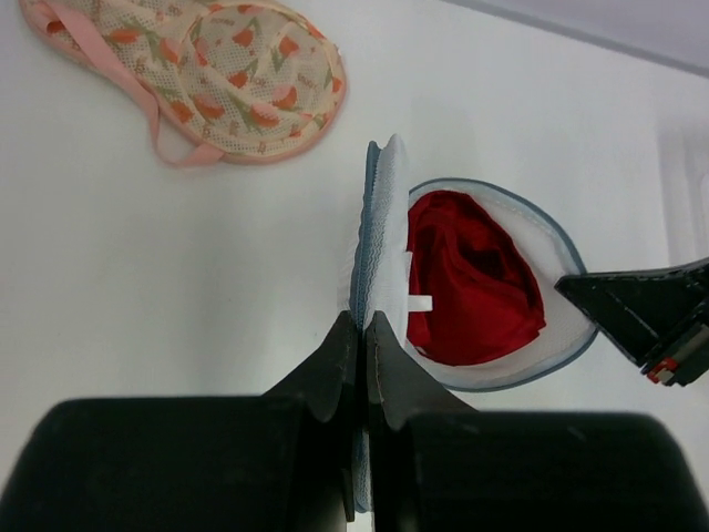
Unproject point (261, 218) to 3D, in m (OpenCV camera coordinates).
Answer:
(-0.095, -0.046, 0.421)

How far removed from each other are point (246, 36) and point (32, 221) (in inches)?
9.91

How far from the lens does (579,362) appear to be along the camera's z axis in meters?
0.488

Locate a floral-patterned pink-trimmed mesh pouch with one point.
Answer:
(222,79)

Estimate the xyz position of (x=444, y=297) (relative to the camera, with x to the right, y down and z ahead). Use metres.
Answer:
(0.059, 0.022, 0.304)

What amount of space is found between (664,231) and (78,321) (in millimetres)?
679

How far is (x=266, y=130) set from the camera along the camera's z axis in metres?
0.416

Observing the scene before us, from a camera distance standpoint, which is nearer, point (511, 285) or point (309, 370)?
point (309, 370)

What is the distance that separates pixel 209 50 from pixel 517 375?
0.387 metres

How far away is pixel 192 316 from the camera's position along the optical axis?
1.264ft

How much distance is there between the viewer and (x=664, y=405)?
1.669 ft

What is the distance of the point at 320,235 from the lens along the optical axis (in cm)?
43.4

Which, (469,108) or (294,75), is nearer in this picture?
(294,75)

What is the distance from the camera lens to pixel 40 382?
13.52 inches

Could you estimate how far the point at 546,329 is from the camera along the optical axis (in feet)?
1.065

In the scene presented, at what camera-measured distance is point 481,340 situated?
0.304 metres

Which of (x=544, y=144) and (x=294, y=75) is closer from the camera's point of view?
(x=294, y=75)

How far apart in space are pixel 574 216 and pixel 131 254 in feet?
1.615
